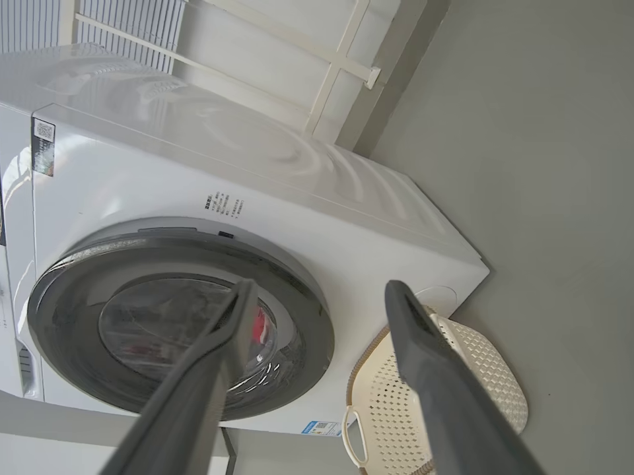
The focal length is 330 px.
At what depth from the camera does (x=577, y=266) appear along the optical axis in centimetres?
44.1

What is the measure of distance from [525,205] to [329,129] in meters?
0.865

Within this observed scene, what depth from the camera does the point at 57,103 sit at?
1.263 feet

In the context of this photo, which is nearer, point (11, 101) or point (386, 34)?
point (11, 101)

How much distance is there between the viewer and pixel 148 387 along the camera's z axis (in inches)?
23.50

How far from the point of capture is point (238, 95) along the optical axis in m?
1.149

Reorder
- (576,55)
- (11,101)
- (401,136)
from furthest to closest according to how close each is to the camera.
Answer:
(401,136) → (576,55) → (11,101)

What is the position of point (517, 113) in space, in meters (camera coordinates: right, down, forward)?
(0.386, -0.240, 0.620)

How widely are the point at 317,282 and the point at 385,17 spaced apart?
1049 millimetres

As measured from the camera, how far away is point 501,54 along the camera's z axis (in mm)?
708

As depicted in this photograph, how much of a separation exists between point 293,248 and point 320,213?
0.227ft

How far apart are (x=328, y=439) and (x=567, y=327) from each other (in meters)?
0.756

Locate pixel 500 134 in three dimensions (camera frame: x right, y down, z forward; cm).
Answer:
(36.8, -20.7, 64.7)

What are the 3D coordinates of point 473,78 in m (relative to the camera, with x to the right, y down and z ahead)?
(0.379, -0.388, 0.780)

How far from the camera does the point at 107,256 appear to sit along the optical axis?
1.313 ft

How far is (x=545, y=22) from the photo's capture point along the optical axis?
61.0 cm

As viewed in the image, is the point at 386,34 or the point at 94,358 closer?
the point at 94,358

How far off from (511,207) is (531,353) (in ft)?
0.816

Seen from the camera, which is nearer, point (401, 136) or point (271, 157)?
point (271, 157)

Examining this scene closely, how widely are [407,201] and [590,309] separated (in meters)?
0.343

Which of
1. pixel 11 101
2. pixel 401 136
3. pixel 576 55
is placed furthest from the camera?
pixel 401 136

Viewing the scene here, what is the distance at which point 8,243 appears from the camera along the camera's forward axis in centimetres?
42.3

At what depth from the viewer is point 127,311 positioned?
0.512 meters
